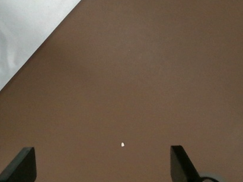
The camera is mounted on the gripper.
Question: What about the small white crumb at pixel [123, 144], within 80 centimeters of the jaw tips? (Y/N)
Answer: Y

